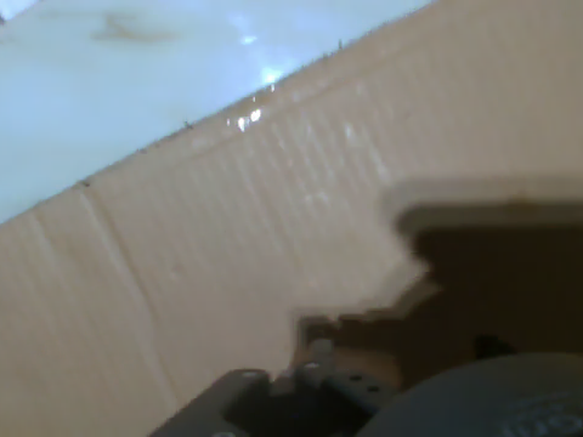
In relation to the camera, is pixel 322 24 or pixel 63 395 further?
pixel 63 395

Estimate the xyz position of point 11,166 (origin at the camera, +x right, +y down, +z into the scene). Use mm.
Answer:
(-144, -27, 290)

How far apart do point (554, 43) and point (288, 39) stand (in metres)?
0.126

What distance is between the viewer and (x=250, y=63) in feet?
0.895

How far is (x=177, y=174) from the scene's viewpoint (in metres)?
0.280

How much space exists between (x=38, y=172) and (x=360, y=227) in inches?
6.59

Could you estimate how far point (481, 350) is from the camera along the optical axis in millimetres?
272

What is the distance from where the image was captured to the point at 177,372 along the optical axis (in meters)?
0.291

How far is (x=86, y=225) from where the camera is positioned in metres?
0.287

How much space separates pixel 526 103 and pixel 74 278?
0.794 feet

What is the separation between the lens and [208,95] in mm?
276

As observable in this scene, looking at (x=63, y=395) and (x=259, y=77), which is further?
(x=63, y=395)

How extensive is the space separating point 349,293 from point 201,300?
77 millimetres

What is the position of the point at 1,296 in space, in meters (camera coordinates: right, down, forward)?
(-0.151, 0.041, 0.294)

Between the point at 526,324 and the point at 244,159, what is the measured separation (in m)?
0.162

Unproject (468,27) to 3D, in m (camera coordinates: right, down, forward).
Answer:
(0.084, -0.091, 0.259)

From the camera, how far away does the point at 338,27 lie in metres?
0.267

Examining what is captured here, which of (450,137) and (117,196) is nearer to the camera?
(450,137)

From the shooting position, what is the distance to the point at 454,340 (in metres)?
0.274

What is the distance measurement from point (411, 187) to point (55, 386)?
214 mm

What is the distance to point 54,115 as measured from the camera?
28.5 cm
